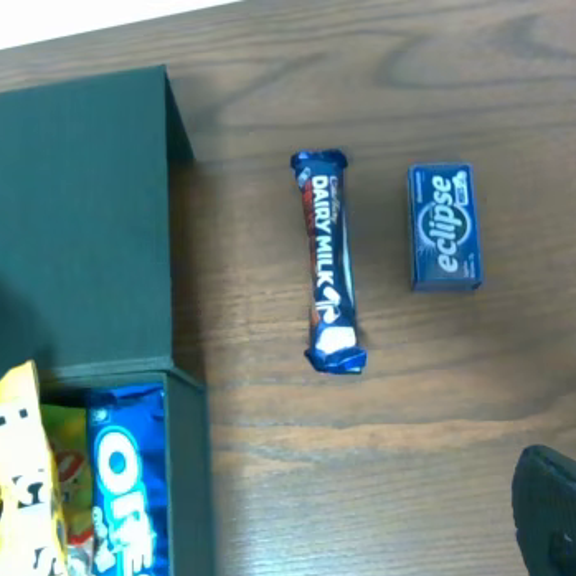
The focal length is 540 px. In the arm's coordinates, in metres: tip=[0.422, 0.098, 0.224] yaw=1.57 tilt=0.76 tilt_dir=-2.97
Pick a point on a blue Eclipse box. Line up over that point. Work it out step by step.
Blue Eclipse box: pixel (444, 230)
Spot straight below the gripper: (306, 478)
Gap right in the picture: about 0.087 m
Gap up in the picture: about 0.142 m
Picture right, in the arm's axes = (cos(yaw), sin(yaw)) = (cos(1.57), sin(1.57)) = (0.001, 1.000)
Picture up, in the arm's axes = (-sin(yaw), cos(yaw)) = (-1.000, 0.001)
Move = gap right * picture right + gap up * picture up = 0.087 * (0.001, 1.000) + 0.142 * (-1.000, 0.001) = (-0.142, 0.087) m
Goal = tip + move = (0.422, 0.098) + (-0.142, 0.087) = (0.280, 0.185) m
Distance to move = sqrt((-0.142)^2 + 0.087^2) = 0.167 m
Lined up before moving (within 0.02 m)? 0.167 >= 0.02, so no
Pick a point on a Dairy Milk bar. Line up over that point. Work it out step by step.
Dairy Milk bar: pixel (330, 261)
Spot straight below the gripper: (306, 478)
Gap right in the picture: about 0.019 m
Gap up in the picture: about 0.122 m
Picture right, in the arm's axes = (cos(yaw), sin(yaw)) = (cos(1.57), sin(1.57)) = (0.001, 1.000)
Picture up, in the arm's axes = (-sin(yaw), cos(yaw)) = (-1.000, 0.001)
Move = gap right * picture right + gap up * picture up = 0.019 * (0.001, 1.000) + 0.122 * (-1.000, 0.001) = (-0.122, 0.019) m
Goal = tip + move = (0.422, 0.098) + (-0.122, 0.019) = (0.300, 0.117) m
Distance to move = sqrt((-0.122)^2 + 0.019^2) = 0.123 m
Lined up before moving (within 0.02 m)? 0.123 >= 0.02, so no
